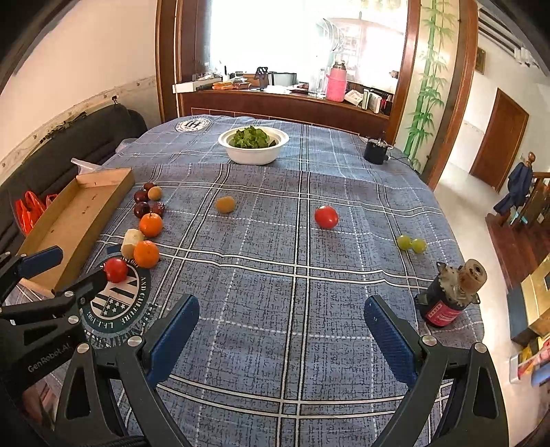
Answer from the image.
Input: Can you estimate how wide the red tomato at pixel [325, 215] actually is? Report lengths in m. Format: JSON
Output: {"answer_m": 0.031}
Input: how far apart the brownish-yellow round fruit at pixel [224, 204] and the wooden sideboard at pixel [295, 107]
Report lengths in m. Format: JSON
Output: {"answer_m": 0.683}
